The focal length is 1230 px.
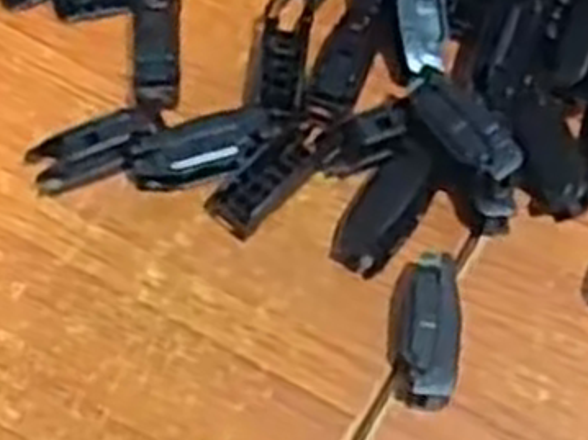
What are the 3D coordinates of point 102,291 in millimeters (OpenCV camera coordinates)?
(-64, 24, 411)

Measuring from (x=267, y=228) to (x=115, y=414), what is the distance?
0.082 m

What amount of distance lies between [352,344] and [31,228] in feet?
0.382

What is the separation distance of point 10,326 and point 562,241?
18.7 cm

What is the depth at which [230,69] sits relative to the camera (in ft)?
1.501

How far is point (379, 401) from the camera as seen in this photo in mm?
394

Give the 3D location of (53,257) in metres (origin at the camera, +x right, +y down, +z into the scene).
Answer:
(-0.081, 0.013, 0.415)

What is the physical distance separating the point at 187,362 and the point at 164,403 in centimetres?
1.5

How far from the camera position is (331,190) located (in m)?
0.428

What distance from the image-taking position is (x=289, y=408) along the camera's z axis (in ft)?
1.286

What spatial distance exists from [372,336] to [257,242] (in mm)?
51

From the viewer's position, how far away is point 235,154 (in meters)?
0.417

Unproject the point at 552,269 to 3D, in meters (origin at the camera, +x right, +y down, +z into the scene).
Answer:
(0.087, 0.017, 0.416)

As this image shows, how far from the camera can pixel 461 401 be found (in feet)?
1.290

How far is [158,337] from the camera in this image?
403 millimetres

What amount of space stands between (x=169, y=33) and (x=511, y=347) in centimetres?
16.8

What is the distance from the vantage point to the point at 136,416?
390 mm

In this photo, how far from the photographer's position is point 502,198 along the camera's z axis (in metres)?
0.410
